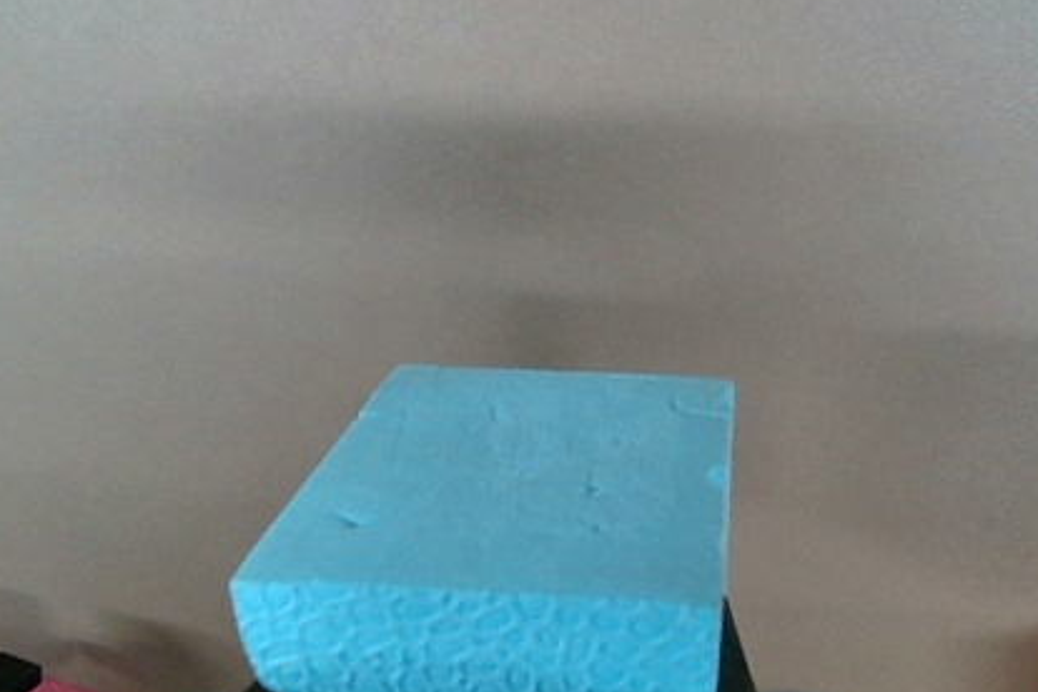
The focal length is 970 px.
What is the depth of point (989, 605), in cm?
27.8
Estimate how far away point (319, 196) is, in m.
0.309
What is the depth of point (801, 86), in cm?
26.0
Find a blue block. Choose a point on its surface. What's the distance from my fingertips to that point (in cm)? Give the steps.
Where the fingertips would meet: at (520, 638), depth ≈ 16.4 cm
Blue block: at (482, 605), depth ≈ 11.0 cm
Forward = object depth - fingertip depth = 11.0 - 16.4 = -5.4 cm
Right of the fingertips ≈ -0.1 cm
Down from the fingertips ≈ -2.3 cm
Distance = √(forward² + right² + down²) = √((-5.4)² + (-0.1)² + (-2.3)²) = 5.9 cm
